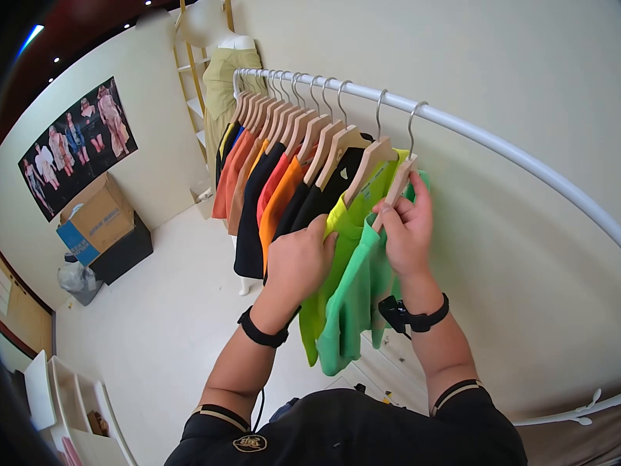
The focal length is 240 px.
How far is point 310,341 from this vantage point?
433 mm

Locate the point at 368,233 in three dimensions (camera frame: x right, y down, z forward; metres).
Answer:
(0.072, 0.001, 0.292)

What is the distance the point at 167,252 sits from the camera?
1.966 m

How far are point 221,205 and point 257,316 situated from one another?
422mm

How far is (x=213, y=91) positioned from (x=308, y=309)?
1129 mm

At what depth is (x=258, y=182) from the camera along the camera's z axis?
448 mm

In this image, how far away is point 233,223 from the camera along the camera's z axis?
1.932ft

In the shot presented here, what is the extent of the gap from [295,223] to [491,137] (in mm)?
302

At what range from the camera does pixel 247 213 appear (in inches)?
18.65

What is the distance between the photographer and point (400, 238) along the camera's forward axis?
0.273 m

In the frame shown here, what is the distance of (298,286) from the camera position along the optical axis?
0.292 metres

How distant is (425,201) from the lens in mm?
283

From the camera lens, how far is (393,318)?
352mm

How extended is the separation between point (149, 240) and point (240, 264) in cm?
213.4

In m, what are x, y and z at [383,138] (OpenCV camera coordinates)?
(0.109, -0.146, 0.336)

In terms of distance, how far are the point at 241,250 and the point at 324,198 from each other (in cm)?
25.2

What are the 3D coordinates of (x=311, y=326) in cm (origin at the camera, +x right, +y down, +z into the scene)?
(-0.2, 16.9, 41.3)
